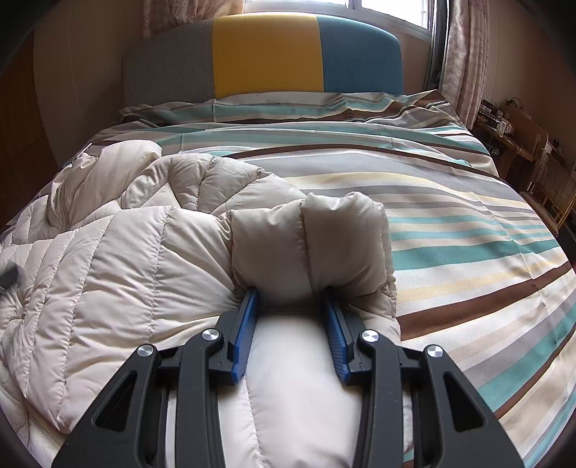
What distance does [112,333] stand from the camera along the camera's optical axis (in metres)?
0.074

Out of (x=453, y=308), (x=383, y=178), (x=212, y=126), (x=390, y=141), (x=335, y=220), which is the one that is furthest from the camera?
(x=212, y=126)

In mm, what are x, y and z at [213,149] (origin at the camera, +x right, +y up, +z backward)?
(-126, 152, -333)

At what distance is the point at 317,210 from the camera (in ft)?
0.306

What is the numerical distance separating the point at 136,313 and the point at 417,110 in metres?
0.830

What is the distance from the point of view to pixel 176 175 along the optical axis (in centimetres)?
15.8

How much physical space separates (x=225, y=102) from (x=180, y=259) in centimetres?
67.8

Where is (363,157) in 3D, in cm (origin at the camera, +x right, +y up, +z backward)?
(8.3, 9.4, -22.8)

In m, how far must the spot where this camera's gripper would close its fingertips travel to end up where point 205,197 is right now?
0.093

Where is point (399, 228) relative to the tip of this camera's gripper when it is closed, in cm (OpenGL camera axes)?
(8.7, 4.7, -3.5)

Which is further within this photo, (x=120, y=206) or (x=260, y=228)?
(x=120, y=206)

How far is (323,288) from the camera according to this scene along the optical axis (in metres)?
0.101

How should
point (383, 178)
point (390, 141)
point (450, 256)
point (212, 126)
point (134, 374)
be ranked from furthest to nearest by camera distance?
point (212, 126)
point (390, 141)
point (383, 178)
point (450, 256)
point (134, 374)

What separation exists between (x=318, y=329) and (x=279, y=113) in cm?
67.7

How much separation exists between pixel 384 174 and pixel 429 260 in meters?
0.101

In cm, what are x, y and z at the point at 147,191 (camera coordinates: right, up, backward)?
(-11.6, 4.0, -15.3)

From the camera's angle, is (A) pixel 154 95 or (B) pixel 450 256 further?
(A) pixel 154 95

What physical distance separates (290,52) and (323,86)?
176 millimetres

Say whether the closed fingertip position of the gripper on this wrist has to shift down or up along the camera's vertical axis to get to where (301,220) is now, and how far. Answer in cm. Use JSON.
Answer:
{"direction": "up", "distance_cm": 4.5}

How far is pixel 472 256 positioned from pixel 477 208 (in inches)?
3.56

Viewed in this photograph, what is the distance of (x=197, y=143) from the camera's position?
0.362m

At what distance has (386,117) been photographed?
593mm

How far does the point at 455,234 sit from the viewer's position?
0.161 metres

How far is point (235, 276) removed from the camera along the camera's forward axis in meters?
0.104

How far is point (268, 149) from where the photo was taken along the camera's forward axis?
24.6cm

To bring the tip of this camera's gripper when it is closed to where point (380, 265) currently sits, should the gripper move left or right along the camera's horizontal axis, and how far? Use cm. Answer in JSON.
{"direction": "right", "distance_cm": 3.9}

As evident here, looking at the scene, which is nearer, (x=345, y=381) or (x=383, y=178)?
(x=345, y=381)
